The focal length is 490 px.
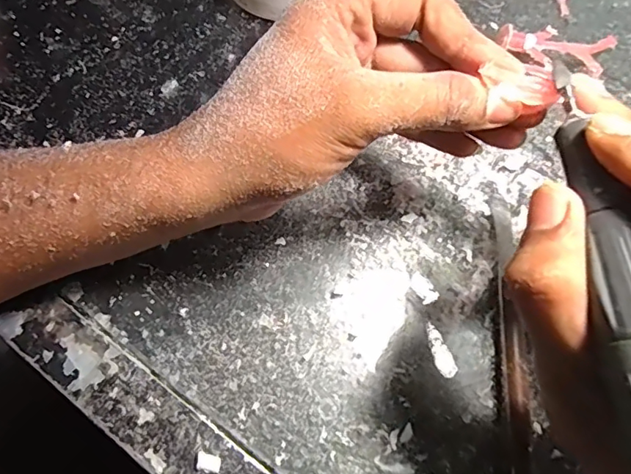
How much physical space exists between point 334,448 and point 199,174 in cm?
13.8

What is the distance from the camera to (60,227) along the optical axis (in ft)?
0.62

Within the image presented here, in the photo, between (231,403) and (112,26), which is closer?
(231,403)

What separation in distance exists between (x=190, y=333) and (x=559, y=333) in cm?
16.0

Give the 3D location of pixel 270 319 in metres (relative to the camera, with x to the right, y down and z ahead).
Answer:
(-0.024, 0.041, 0.252)

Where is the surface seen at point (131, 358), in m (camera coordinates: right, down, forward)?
(-0.092, 0.060, 0.241)

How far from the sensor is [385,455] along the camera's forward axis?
0.776ft

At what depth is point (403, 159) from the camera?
294mm

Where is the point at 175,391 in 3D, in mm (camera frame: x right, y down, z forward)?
(-68, 73, 238)

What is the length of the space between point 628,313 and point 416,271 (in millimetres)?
128

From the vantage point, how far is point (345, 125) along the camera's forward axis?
0.576ft

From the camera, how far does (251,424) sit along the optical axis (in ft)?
0.77

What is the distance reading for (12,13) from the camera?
1.023 feet

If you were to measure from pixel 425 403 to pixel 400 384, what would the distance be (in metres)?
0.01

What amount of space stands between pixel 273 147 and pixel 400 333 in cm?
12.4

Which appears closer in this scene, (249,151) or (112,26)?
(249,151)

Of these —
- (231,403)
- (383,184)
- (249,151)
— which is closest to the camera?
(249,151)

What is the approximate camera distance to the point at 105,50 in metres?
0.30

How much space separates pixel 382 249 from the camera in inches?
10.70

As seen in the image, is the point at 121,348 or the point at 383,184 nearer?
the point at 121,348

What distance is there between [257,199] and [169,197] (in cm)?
3.5

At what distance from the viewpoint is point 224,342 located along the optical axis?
245 millimetres

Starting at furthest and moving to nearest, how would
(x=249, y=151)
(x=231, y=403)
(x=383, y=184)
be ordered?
(x=383, y=184) → (x=231, y=403) → (x=249, y=151)
